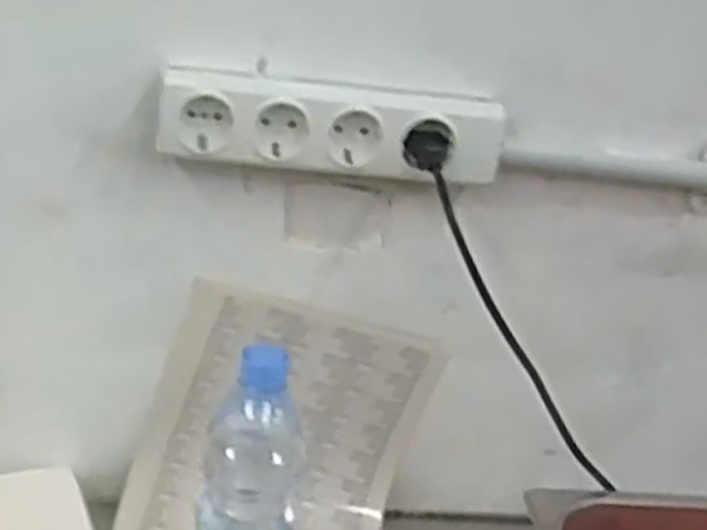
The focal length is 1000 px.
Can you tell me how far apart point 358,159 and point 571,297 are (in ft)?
0.770

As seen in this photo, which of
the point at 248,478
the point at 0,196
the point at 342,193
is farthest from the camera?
the point at 0,196

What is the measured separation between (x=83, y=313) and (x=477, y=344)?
1.027 ft

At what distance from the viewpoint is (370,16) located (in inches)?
29.98

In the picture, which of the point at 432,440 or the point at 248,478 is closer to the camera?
the point at 248,478

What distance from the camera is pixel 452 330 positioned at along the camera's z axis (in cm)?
79.9

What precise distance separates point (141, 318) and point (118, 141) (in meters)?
0.150

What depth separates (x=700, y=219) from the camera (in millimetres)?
783

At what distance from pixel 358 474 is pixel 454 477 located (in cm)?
8.2

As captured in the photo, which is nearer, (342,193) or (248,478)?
(248,478)

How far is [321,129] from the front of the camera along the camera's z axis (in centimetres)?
66.0

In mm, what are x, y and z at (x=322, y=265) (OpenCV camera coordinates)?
(-23, 0, 761)

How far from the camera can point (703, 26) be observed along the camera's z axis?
2.322 feet

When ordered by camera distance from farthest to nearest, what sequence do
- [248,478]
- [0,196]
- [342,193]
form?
[0,196] > [342,193] > [248,478]

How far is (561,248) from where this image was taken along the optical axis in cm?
79.3

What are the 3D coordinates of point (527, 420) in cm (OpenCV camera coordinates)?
(14.2, 12.7, 84.1)

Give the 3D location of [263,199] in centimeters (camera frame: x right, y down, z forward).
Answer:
(-6.5, -4.7, 72.0)

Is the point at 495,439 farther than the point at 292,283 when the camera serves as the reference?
Yes

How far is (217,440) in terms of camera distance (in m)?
0.638

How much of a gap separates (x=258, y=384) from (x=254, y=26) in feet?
1.004

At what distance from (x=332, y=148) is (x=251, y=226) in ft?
0.307

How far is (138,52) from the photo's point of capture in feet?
2.607

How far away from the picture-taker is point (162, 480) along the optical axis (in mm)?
813
